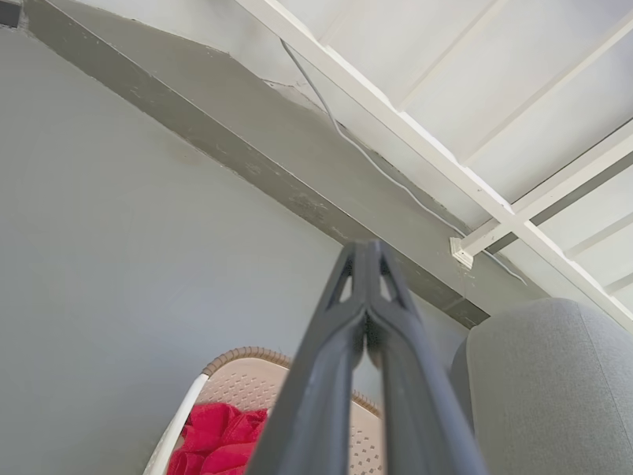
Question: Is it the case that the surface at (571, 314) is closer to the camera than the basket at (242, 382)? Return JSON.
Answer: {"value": false}

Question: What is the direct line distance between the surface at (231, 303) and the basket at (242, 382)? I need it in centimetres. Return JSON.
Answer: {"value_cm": 16.5}

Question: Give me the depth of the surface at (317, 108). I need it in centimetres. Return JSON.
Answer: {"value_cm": 96.5}

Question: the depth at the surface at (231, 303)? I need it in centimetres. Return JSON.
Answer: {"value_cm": 58.9}

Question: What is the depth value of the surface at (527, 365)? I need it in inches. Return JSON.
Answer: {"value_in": 22.2}

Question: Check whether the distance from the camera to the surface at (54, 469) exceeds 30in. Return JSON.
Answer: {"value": false}

